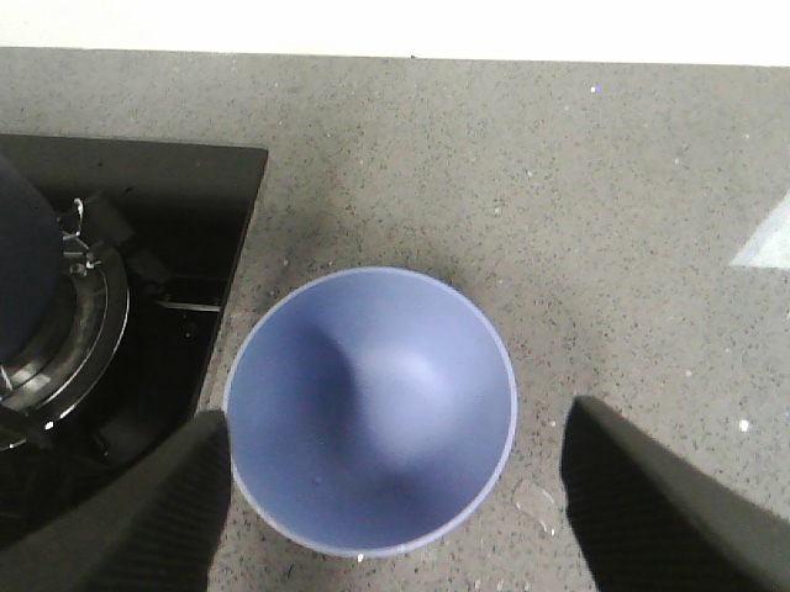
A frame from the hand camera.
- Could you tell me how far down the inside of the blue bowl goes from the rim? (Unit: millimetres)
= 64
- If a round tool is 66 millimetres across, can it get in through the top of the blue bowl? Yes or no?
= Yes.
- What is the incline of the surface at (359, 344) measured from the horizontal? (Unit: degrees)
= 58
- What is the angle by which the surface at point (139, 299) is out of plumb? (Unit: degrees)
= 88
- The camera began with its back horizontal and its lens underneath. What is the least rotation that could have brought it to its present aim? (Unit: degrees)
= 26
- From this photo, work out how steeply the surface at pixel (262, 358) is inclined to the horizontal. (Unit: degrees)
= 77
